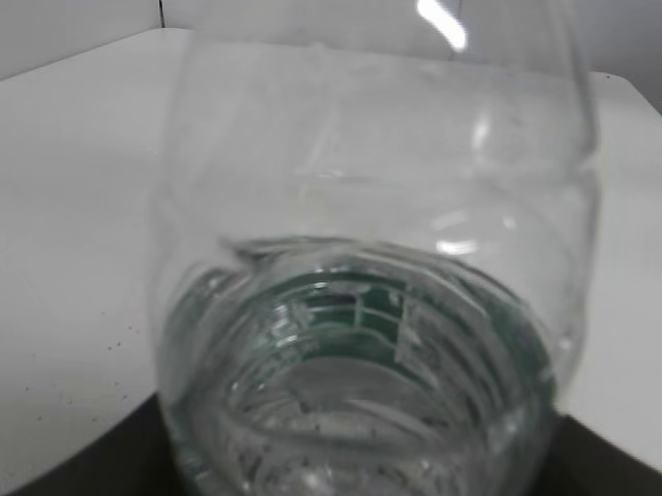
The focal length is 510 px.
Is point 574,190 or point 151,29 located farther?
point 151,29

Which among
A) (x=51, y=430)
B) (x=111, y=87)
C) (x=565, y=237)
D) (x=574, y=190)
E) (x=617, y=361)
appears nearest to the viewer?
(x=51, y=430)

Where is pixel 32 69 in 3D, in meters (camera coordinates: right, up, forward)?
(-0.280, 0.152, 0.483)

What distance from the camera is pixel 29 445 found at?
160 millimetres

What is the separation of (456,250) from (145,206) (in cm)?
17.3

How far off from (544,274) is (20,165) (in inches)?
12.30

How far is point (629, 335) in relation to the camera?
0.722 feet

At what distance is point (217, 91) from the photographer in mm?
464

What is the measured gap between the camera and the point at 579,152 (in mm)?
385

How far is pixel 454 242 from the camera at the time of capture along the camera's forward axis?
27.4cm

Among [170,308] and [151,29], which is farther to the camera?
[151,29]

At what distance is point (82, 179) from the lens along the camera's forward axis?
30.9 centimetres

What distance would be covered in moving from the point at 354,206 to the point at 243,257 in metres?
0.083

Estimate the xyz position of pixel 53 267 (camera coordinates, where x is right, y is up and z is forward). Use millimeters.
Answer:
(-128, -17, 236)

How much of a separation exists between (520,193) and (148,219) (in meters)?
0.225

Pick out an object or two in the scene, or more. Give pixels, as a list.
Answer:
- bottle [372,259]

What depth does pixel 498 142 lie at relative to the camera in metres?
0.398

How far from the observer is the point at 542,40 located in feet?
1.869
